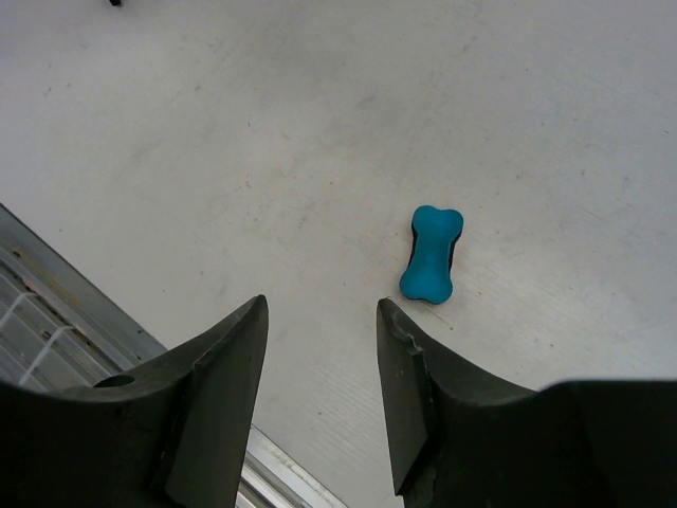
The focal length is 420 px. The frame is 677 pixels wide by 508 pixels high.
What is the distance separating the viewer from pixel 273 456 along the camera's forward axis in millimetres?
330

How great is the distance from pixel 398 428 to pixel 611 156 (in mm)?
323

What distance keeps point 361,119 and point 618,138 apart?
8.13 inches

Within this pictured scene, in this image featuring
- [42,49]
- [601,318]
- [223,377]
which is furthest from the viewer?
[42,49]

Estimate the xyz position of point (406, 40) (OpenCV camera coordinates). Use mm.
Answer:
(60, -195, 366)

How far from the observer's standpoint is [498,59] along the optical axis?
349 millimetres

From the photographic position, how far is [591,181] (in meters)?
0.322

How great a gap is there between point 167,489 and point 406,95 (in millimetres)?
352

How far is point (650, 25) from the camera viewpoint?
333 mm

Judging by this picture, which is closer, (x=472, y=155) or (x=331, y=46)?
(x=472, y=155)

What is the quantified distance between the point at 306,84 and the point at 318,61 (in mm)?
24

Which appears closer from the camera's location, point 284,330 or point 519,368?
point 519,368

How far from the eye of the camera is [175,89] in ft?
1.301

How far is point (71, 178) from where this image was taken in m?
0.401

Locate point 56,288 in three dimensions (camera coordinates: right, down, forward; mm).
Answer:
(-266, 26, 387)

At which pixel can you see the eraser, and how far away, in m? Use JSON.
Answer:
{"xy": [432, 254], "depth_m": 0.310}

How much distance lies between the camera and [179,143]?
387mm

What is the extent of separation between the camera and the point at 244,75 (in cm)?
38.7
